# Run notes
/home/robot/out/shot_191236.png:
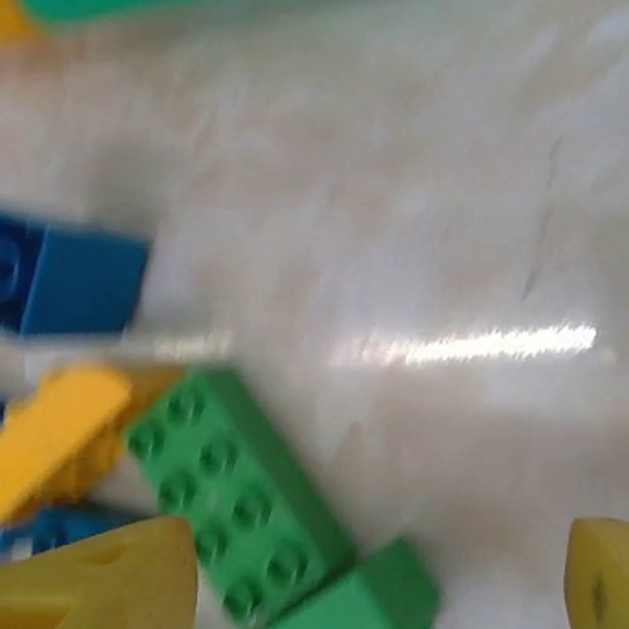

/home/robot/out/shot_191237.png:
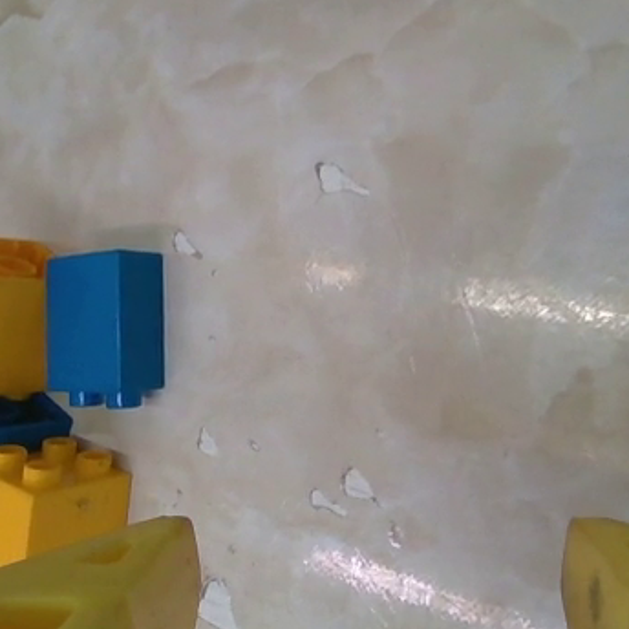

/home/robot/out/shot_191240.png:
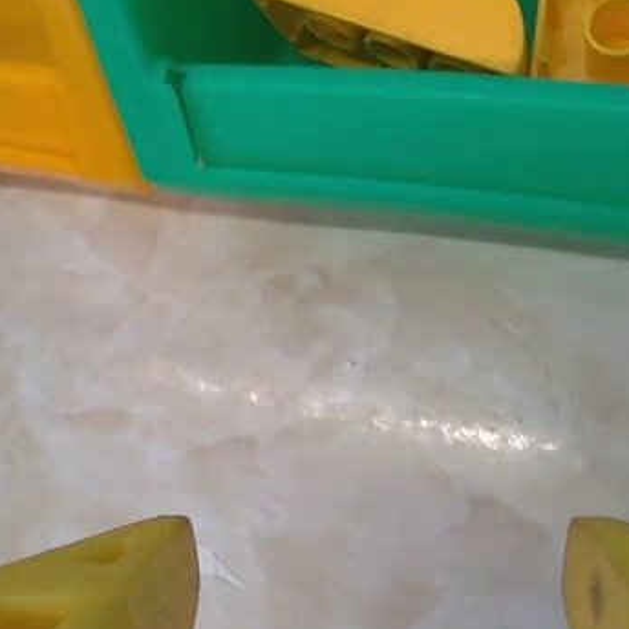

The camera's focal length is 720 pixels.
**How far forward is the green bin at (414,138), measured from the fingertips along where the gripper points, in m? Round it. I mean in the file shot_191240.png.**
0.06 metres or so.

